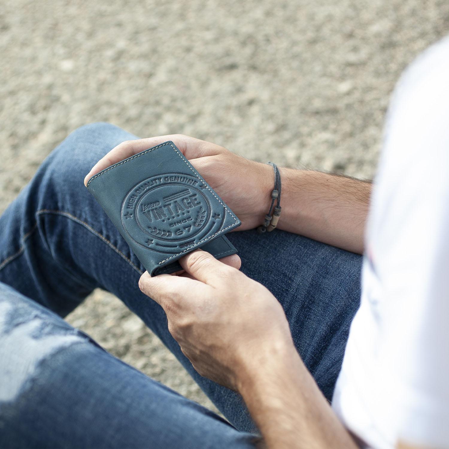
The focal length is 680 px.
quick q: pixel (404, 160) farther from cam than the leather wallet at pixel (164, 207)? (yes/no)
No
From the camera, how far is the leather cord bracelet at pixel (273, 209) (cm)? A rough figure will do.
Roughly 62 centimeters
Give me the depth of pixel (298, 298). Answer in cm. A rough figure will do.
Roughly 57 centimeters
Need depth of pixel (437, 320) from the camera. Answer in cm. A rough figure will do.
Roughly 40 centimeters
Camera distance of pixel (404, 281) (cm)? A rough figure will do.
Roughly 41 centimeters
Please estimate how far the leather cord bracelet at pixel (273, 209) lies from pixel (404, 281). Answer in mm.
Roughly 224 millimeters
